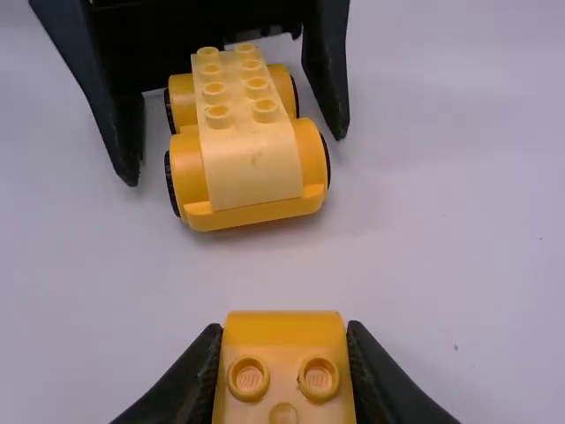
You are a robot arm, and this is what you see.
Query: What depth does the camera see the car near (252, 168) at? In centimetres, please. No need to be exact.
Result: ~12 cm
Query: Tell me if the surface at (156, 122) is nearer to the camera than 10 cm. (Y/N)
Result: N
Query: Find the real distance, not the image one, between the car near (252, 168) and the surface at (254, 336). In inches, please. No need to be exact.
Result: ~2 in
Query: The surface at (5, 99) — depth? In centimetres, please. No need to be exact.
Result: ~21 cm
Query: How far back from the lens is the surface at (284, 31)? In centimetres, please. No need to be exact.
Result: ~20 cm
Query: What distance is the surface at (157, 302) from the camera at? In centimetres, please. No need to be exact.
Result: ~12 cm
